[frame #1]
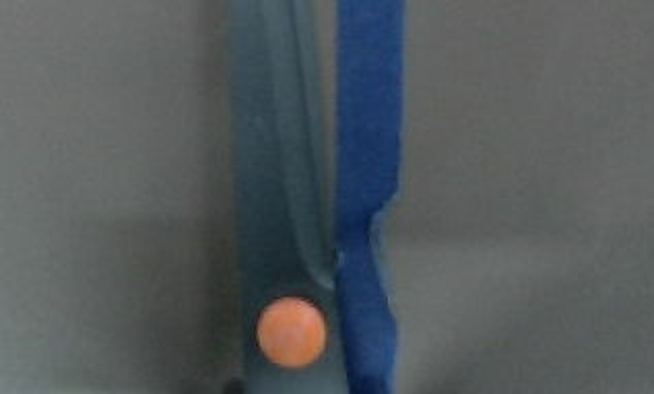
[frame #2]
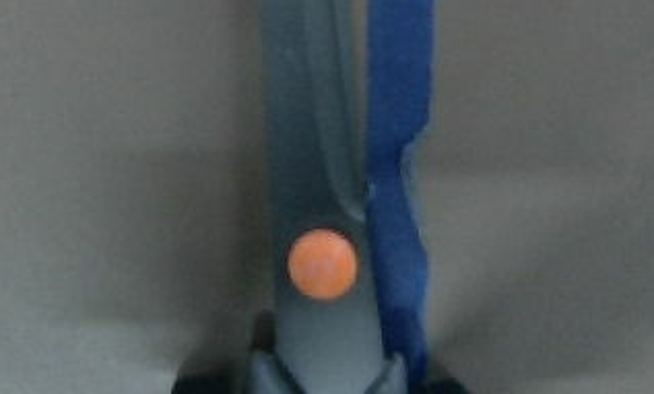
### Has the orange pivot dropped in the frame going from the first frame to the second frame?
No.

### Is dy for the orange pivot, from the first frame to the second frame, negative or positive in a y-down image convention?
Negative.

